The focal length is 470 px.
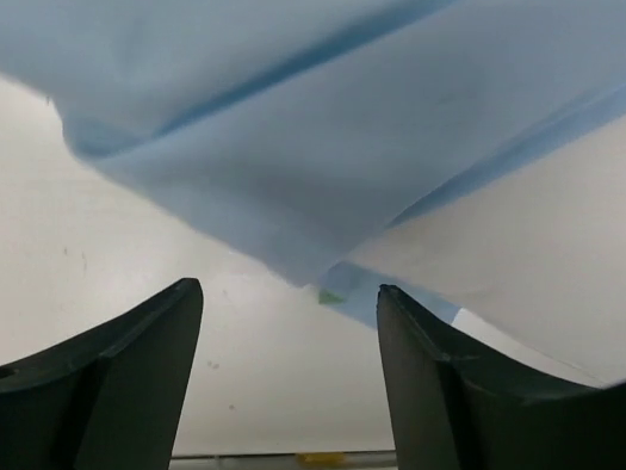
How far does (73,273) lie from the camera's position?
1.045ft

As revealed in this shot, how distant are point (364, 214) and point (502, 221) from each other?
0.107m

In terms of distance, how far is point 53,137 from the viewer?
291 mm

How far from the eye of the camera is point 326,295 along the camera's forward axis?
343mm

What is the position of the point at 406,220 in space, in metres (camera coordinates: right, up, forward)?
(0.065, 0.010, 0.331)

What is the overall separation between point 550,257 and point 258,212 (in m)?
0.222

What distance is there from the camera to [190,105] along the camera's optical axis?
276 millimetres

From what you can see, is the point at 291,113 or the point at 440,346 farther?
the point at 291,113

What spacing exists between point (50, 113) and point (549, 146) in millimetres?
329

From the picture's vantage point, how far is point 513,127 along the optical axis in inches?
11.98

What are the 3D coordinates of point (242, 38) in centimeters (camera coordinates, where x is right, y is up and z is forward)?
(-4.0, 11.0, 26.3)

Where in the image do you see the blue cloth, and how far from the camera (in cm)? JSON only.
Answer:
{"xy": [281, 104], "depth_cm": 27.8}

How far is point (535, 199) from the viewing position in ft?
1.112

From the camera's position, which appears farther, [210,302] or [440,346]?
[210,302]

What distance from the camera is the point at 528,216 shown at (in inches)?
13.47

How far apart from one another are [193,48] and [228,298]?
16.8 cm

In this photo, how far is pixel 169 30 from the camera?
0.868ft

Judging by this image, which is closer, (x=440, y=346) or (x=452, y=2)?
(x=440, y=346)
